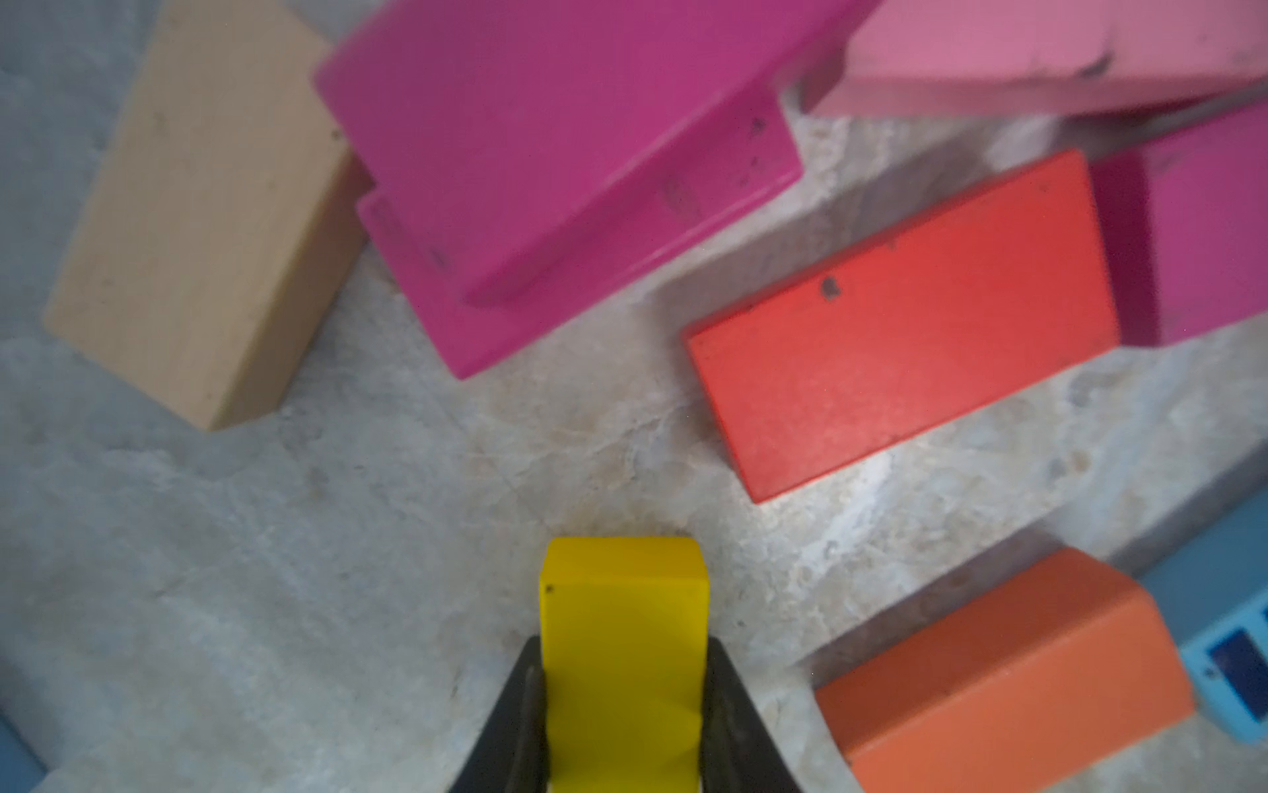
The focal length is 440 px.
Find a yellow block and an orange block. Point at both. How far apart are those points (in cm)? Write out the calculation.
Yellow block: pixel (623, 587), depth ≈ 7.8 cm
Orange block: pixel (1032, 684), depth ≈ 8.1 cm
Difference in the image plane ≈ 7.7 cm
Depth difference = 8.1 − 7.8 = 0.3 cm
Straight-line distance = √(difference in the image plane² + depth difference²) = √(7.7² + 0.3²) = 7.7 cm
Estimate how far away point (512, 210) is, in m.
0.051
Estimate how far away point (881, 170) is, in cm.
7.6
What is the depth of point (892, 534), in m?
0.091
